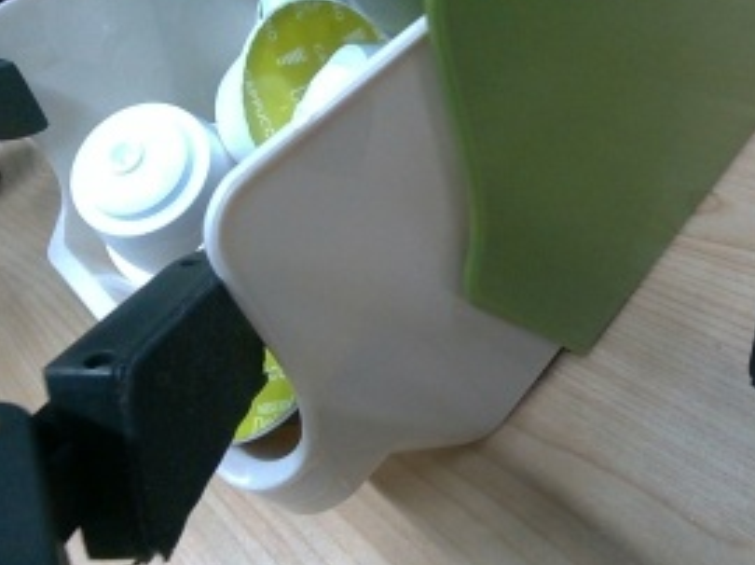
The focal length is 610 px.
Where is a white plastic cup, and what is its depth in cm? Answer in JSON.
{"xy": [152, 163], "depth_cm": 14.6}
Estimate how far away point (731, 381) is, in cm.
16.0
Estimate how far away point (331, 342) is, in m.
0.093
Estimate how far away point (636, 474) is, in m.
0.152
